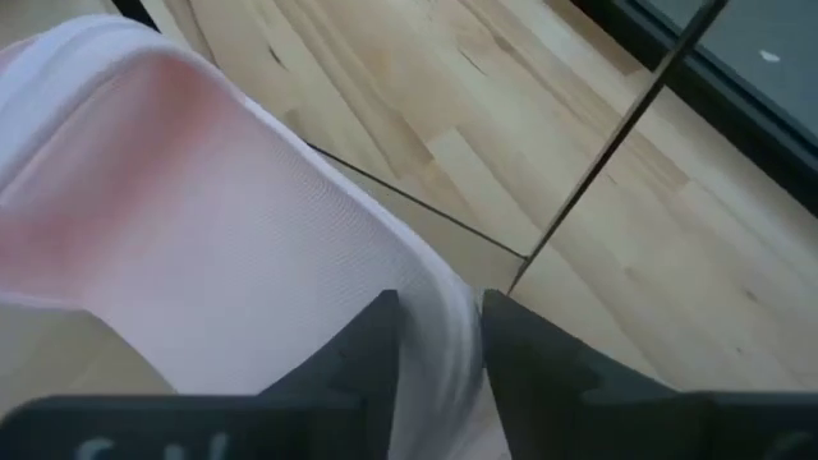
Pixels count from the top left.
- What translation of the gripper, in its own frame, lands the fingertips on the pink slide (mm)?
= left by 82, up by 10, forward by 30
